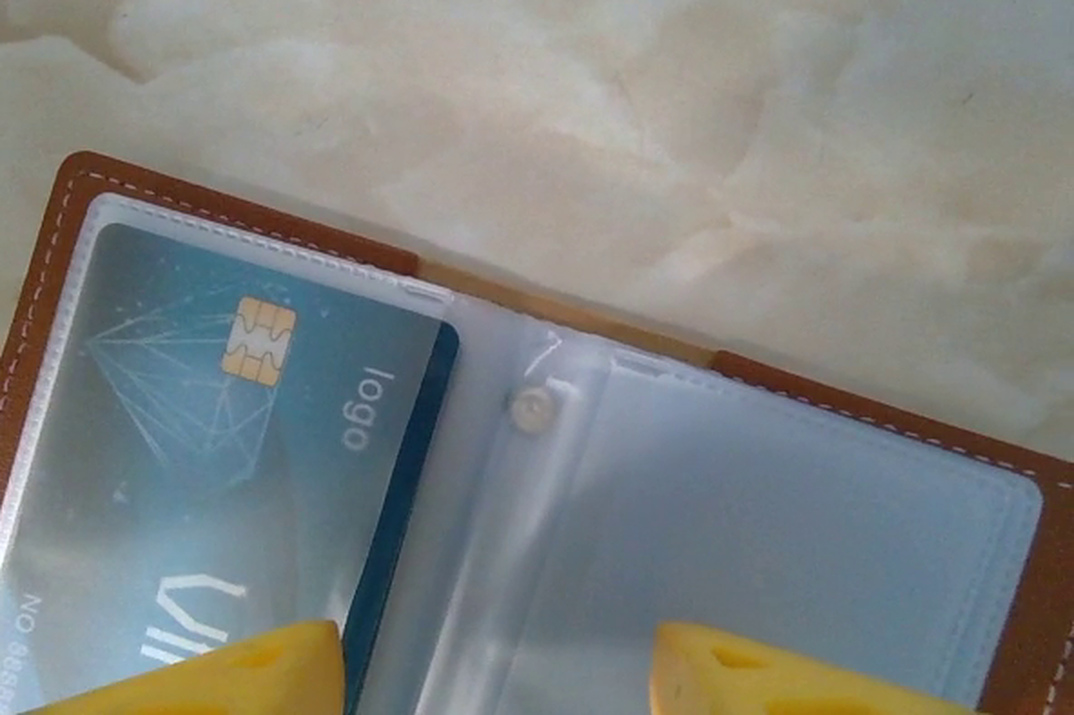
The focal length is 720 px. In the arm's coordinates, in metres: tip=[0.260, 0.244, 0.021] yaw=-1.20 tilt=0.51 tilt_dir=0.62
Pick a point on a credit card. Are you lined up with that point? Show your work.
Credit card: pixel (222, 472)
Going straight down, the gripper lands at: (503, 645)
Offset right in the image ≈ -0.039 m
Offset up in the image ≈ 0.024 m
Image right, in the arm's axes = (cos(yaw), sin(yaw)) = (cos(-1.20), sin(-1.20)) = (0.362, -0.932)
Image up, in the arm's axes = (-sin(yaw), cos(yaw)) = (0.932, 0.362)
Move = offset right * image right + offset up * image up = -0.039 * (0.362, -0.932) + 0.024 * (0.932, 0.362) = (0.008, 0.045) m
New position = tip + move = (0.260, 0.244) + (0.008, 0.045) = (0.268, 0.289) m
Distance to move = sqrt(0.008^2 + 0.045^2) = 0.046 m
Lined up (within 0.02 m)? 0.046 >= 0.02, so no
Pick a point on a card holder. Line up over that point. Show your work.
Card holder: pixel (8, 418)
Going straight down, the gripper lands at: (503, 645)
Offset right in the image ≈ -0.080 m
Offset up in the image ≈ 0.031 m
Image right, in the arm's axes = (cos(yaw), sin(yaw)) = (cos(-1.20), sin(-1.20)) = (0.362, -0.932)
Image up, in the arm's axes = (-sin(yaw), cos(yaw)) = (0.932, 0.362)
Move = offset right * image right + offset up * image up = -0.080 * (0.362, -0.932) + 0.031 * (0.932, 0.362) = (0.000, 0.086) m
New position = tip + move = (0.260, 0.244) + (0.000, 0.086) = (0.260, 0.330) m
Distance to move = sqrt(0.000^2 + 0.086^2) = 0.086 m
Lined up before moving (within 0.02 m)? 0.086 >= 0.02, so no
